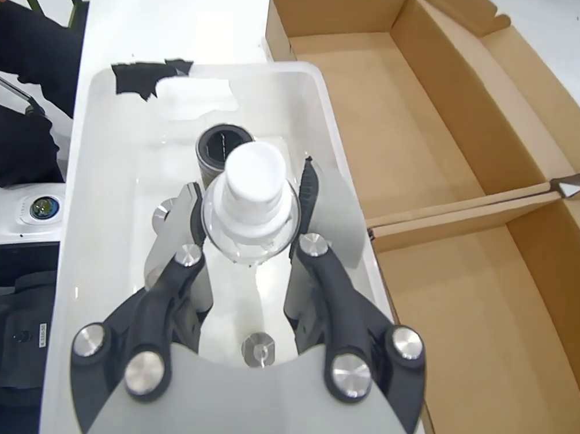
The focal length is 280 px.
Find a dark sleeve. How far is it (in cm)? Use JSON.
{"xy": [216, 148], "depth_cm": 24.8}
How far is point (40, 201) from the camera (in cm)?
49.1
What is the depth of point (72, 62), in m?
0.56
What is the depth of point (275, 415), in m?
0.05
